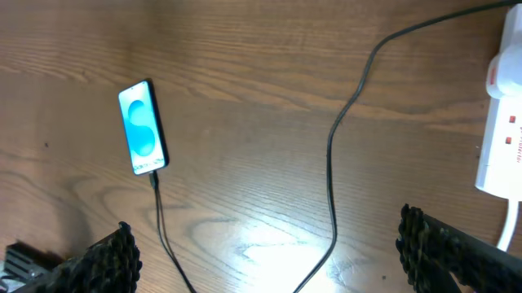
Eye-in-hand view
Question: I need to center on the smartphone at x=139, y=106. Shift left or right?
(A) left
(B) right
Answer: A

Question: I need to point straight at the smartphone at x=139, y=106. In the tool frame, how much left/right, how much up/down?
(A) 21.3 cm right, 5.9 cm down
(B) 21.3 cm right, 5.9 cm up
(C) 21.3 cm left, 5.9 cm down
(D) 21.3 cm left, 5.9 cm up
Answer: C

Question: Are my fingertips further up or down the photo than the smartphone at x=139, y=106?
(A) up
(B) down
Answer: B

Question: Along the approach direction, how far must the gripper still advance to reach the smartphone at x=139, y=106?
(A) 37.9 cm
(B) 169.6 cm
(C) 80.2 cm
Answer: A

